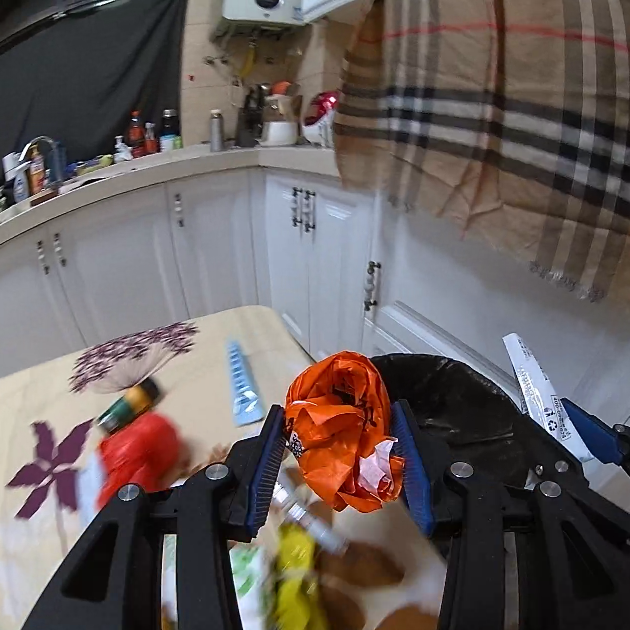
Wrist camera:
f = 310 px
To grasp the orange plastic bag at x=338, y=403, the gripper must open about 3.5 cm.
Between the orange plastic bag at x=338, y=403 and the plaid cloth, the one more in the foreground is the orange plastic bag.
